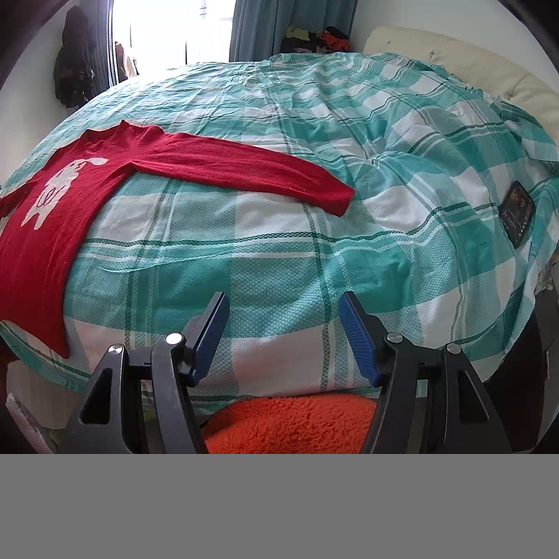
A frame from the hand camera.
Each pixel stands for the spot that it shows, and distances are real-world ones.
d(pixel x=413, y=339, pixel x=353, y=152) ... 318 mm.
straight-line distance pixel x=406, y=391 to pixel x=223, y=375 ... 141 mm.
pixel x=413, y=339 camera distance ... 153 mm.
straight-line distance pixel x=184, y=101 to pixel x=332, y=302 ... 656 mm.
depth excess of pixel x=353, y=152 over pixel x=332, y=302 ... 186 mm.
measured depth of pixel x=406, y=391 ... 46 mm.
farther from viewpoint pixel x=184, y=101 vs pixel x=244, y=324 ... Pixel x=184, y=101.
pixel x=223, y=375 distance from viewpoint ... 141 mm.
